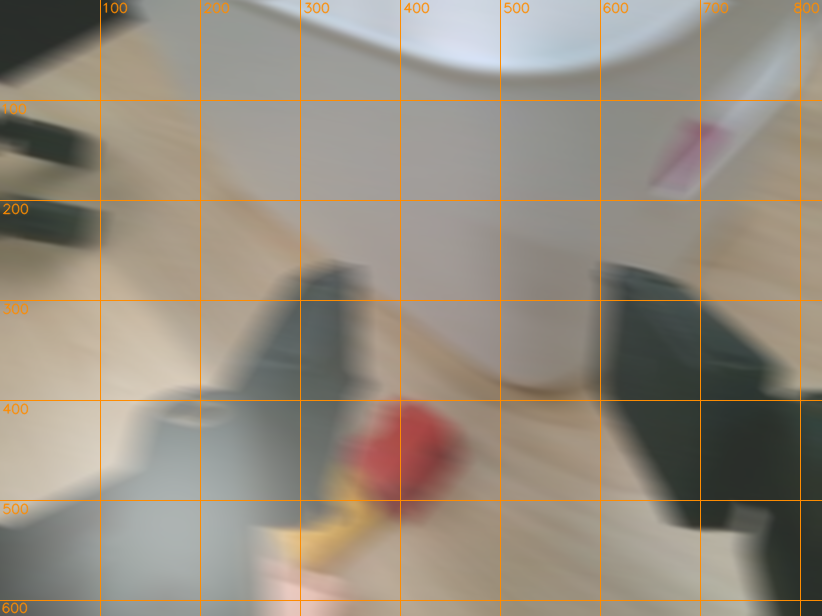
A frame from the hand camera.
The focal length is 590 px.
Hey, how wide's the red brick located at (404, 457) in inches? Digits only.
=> 1.3
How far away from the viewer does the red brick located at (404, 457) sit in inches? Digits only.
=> 7.6
